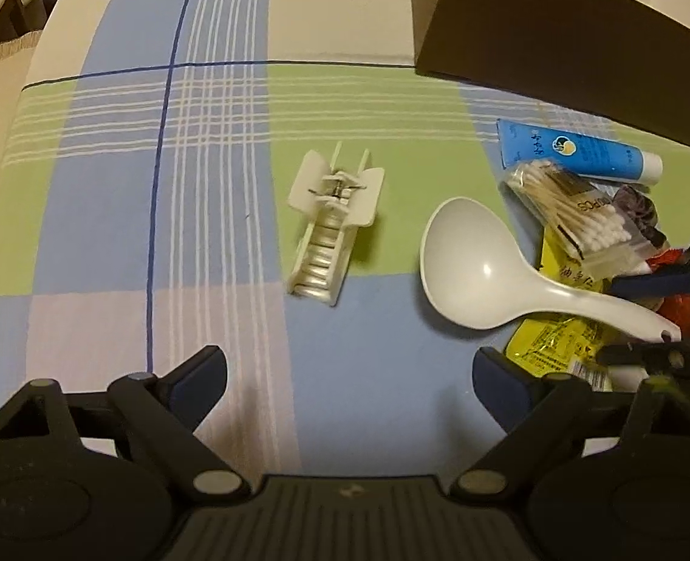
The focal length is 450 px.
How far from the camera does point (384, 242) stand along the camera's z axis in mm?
256

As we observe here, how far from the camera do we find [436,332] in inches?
9.43

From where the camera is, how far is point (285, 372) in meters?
0.22

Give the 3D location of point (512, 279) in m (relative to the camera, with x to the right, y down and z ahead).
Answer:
(0.091, 0.001, 0.234)

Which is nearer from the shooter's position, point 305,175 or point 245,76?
point 305,175

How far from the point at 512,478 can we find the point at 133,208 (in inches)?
9.60

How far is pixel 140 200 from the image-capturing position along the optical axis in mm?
244

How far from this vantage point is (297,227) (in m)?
0.25

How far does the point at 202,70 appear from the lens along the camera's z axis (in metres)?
0.29

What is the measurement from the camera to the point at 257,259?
0.24 meters

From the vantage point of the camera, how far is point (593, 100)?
31.5 centimetres

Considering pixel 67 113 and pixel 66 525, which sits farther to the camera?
pixel 67 113

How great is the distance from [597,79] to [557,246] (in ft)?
0.55

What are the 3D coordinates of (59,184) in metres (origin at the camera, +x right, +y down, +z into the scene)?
(-0.179, -0.057, 0.239)

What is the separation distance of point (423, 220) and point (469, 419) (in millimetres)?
118

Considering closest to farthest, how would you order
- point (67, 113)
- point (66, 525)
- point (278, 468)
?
point (66, 525) < point (278, 468) < point (67, 113)

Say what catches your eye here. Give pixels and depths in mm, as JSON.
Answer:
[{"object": "blue tube", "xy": [577, 151], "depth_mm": 290}, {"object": "cream hair clip", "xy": [329, 220], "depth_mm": 217}, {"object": "brown open-topped box", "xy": [571, 19], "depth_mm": 245}, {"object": "white spoon", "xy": [469, 270], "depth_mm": 236}, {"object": "yellow packet", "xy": [548, 342], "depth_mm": 235}]

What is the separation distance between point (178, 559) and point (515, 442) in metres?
0.06
